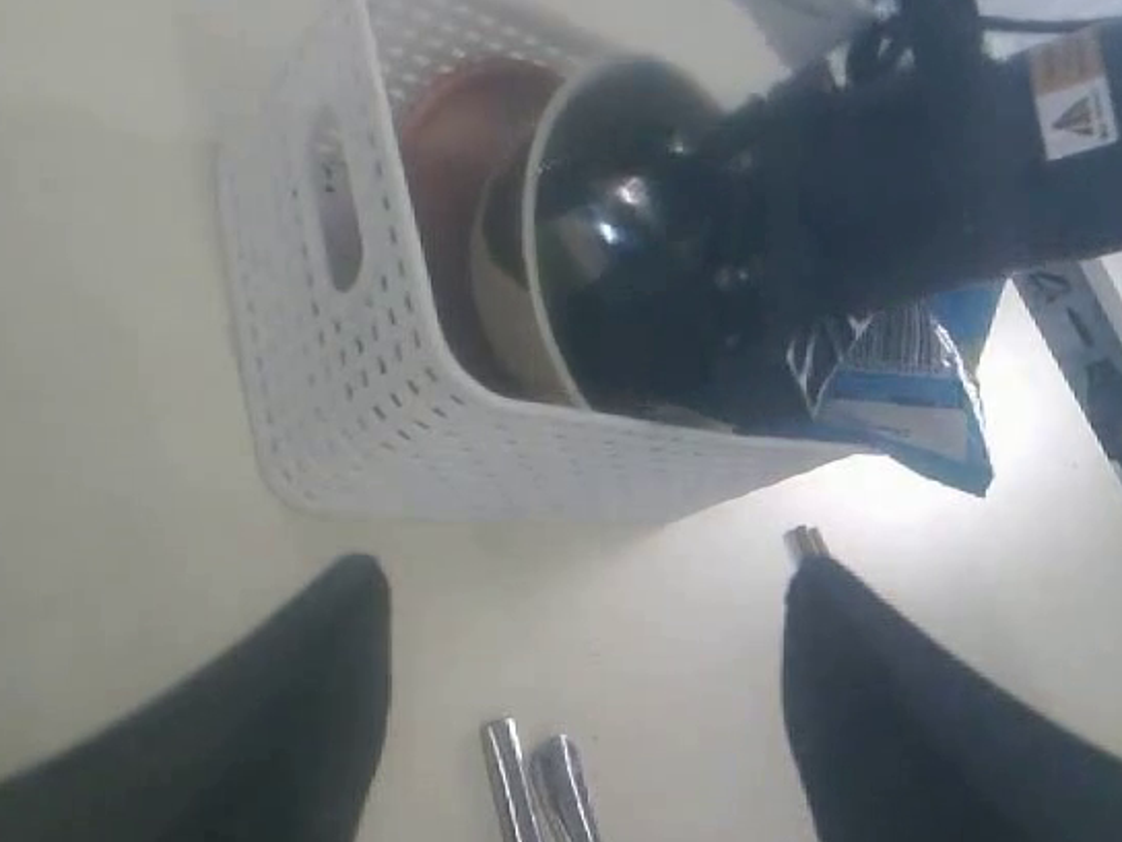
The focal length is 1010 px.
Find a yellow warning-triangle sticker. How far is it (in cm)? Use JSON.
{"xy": [1083, 106], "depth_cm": 22.2}
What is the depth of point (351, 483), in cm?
26.7
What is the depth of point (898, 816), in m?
0.085
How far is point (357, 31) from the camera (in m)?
0.252
